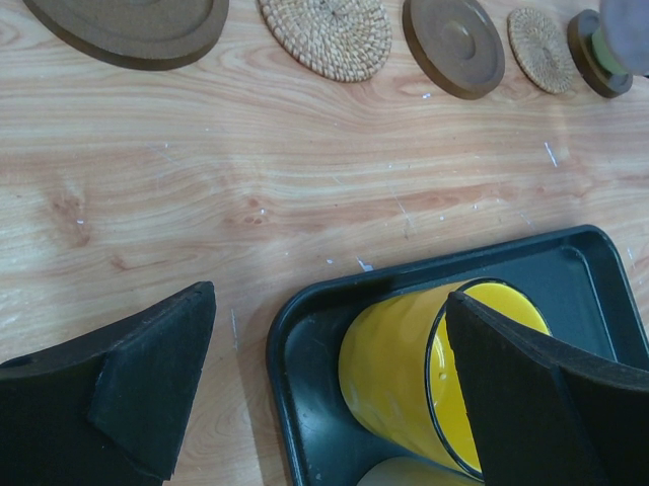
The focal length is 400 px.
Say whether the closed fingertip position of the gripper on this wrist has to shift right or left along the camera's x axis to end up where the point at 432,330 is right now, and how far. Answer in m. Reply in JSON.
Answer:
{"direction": "right", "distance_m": 0.043}

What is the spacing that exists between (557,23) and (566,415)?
1.705 ft

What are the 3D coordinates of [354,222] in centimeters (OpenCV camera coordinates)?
(1.6, -1.6, 26.1)

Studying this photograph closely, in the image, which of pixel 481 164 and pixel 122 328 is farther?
pixel 481 164

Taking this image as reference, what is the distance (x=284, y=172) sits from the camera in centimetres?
24.5

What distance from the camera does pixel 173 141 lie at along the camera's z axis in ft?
0.714

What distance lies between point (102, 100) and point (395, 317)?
188mm

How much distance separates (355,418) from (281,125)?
18.5cm

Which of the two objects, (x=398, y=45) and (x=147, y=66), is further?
(x=398, y=45)

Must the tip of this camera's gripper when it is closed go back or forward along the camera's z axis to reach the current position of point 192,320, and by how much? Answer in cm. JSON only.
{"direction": "back", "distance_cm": 2.4}

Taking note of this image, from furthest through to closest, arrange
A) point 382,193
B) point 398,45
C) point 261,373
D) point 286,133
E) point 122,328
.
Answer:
point 398,45, point 382,193, point 286,133, point 261,373, point 122,328

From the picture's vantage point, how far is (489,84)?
0.346 meters

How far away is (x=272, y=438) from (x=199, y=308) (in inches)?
4.42

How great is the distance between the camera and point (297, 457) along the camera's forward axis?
202 millimetres

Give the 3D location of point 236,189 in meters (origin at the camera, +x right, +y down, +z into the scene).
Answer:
(-0.054, -0.033, 0.229)

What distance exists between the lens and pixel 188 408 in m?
0.124

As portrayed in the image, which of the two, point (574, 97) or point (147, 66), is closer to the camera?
point (147, 66)

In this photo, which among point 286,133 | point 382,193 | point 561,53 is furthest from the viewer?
point 561,53

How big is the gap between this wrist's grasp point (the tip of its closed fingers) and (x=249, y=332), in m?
0.083

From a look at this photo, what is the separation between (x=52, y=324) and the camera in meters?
0.175

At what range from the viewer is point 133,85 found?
21.4 cm

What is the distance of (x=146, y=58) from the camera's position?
8.33 inches

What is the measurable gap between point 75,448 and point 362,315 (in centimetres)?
17.6

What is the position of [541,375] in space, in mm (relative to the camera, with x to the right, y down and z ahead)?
(44, 27, 81)

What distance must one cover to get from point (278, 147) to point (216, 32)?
2.98 inches

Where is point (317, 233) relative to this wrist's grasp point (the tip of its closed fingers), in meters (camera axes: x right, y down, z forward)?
(-0.007, -0.027, 0.098)

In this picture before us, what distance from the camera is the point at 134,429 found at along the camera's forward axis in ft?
0.296
